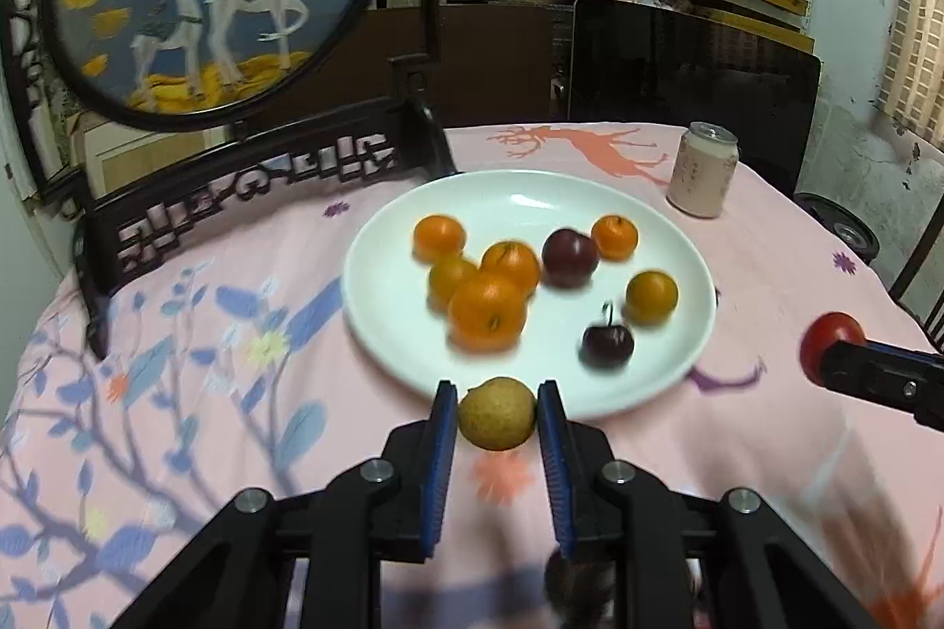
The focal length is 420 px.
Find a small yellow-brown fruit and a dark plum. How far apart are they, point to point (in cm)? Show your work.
Small yellow-brown fruit: at (497, 413), depth ≈ 12.3 cm
Dark plum: at (568, 257), depth ≈ 28.4 cm
Gap across the image ≈ 7.7 cm
Depth gap = 28.4 − 12.3 = 16.1 cm
Distance = √(gap across the image² + depth gap²) = √(7.7² + 16.1²) = 17.8 cm
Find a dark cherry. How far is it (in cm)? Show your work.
Location: (606, 345)
Opposite edges: (592, 365), (622, 324)
Size in the image = √((622 − 592)² + (365 − 324)²) = 51 px
True size ≈ 3.0 cm
Distance from the camera = focal length × true size ÷ size in the image = 420 × 3.0 ÷ 51 = 24.7 cm
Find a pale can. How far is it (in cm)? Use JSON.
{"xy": [703, 170], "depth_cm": 37.4}
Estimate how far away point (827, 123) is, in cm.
111.5
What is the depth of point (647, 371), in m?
0.241
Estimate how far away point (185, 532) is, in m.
0.149
